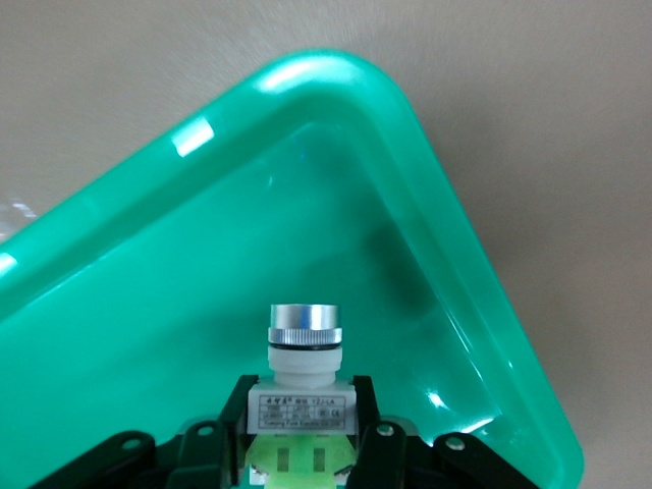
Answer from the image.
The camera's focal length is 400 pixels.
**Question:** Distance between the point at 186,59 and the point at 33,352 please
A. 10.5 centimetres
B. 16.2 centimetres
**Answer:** B

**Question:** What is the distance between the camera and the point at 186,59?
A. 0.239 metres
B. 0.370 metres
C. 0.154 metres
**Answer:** C

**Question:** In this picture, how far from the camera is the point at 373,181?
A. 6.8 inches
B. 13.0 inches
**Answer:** A

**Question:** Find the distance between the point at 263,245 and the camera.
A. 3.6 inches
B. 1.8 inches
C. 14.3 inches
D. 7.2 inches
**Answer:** D

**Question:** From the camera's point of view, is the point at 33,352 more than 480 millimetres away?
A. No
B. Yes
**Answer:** A

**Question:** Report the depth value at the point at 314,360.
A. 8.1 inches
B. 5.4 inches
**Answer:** B

